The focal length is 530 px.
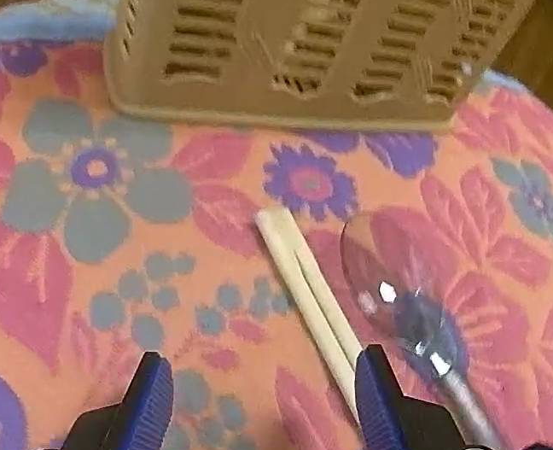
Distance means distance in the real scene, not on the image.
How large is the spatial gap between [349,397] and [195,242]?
0.235 ft

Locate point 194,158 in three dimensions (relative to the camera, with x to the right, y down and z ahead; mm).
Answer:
(-32, -26, 203)

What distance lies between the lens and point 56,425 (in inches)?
4.78

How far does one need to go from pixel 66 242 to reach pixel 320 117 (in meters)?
0.130

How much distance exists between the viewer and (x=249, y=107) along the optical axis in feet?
0.723

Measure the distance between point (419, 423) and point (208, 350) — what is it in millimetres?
76

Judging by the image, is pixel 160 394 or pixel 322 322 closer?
pixel 160 394

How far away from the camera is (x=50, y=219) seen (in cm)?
16.2

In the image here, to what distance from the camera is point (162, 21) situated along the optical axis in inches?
7.08

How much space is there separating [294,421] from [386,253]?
0.269 ft

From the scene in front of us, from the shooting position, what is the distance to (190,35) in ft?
0.617

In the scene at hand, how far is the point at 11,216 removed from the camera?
0.158m

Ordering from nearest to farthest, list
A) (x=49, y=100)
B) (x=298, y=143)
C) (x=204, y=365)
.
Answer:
(x=204, y=365)
(x=49, y=100)
(x=298, y=143)

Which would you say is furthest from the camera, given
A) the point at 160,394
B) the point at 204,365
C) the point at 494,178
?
the point at 494,178

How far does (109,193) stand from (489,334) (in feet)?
0.497

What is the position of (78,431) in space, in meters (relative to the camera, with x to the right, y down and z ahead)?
(-0.037, 0.039, 0.089)

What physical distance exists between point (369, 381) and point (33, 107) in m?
0.167

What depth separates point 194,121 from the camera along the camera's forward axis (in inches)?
8.42

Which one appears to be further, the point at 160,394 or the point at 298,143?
the point at 298,143

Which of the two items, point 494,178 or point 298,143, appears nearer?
point 298,143

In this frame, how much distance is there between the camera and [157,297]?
0.157 m

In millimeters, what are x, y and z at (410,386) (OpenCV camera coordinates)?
(44, 53, 163)

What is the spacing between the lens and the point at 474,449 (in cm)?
8.0
